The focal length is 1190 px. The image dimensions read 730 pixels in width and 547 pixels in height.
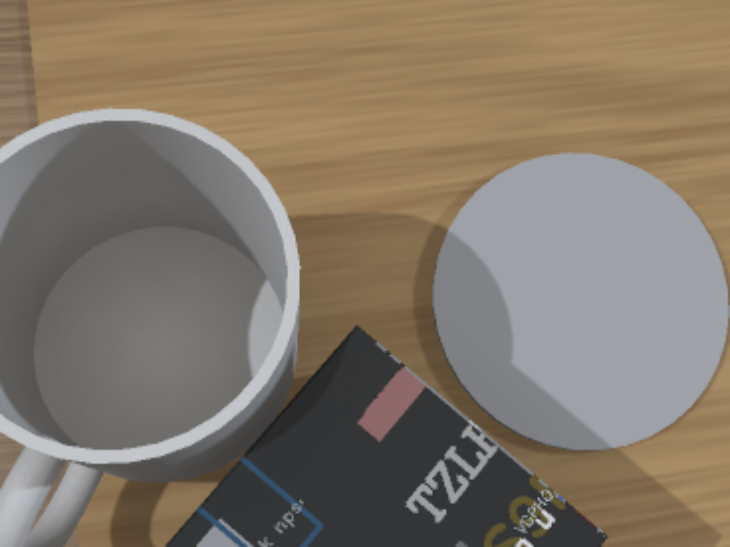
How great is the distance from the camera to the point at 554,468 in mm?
384

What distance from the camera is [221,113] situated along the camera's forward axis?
0.402 meters

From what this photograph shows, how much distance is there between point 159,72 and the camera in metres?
0.404

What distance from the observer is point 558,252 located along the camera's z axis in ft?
1.296

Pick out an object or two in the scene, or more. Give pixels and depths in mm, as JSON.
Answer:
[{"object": "coaster", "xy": [580, 302], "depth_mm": 392}, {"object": "mug", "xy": [112, 316], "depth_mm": 382}]

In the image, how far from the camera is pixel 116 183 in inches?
13.25

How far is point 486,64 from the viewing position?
1.351ft

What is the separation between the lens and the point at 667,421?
0.385 m
